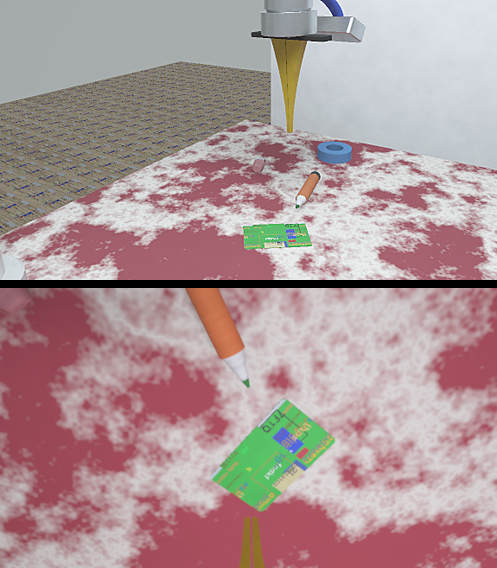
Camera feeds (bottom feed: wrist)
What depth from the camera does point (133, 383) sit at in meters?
0.246

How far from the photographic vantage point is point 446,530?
0.313m

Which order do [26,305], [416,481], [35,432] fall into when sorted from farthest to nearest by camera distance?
[416,481] > [35,432] > [26,305]

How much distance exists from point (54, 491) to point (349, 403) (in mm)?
234

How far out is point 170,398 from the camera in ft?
0.825

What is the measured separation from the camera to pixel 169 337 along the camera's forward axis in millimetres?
233

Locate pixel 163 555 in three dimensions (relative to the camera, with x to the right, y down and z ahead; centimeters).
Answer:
(-7.4, 11.0, 31.4)

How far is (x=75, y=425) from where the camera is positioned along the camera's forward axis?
257 millimetres

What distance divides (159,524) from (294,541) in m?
0.115

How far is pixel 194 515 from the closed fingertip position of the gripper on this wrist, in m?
0.167

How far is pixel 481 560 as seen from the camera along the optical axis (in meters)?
0.330

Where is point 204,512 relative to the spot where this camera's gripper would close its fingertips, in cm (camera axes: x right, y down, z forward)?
(-3.7, 3.3, 15.5)

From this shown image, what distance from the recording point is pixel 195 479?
0.922 feet

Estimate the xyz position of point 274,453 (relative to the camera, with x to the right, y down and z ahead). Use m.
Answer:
(0.019, 0.019, 0.273)

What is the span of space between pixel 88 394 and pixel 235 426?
0.339 ft

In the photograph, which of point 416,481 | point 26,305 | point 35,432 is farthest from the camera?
point 416,481

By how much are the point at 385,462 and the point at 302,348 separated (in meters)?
0.114

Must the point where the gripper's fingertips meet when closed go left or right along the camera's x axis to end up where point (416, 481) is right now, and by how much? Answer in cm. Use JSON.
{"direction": "right", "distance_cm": 13.3}

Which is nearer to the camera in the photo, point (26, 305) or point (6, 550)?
point (26, 305)

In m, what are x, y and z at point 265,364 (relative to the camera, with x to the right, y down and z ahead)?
(0.011, -0.043, 0.243)

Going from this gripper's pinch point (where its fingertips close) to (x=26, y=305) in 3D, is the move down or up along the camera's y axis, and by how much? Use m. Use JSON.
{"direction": "up", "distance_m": 0.111}

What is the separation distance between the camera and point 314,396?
0.255 metres

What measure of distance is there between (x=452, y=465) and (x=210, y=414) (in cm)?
19.3

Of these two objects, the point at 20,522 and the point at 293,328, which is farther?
the point at 20,522

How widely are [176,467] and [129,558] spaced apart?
0.342ft

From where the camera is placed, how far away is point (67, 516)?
0.292m
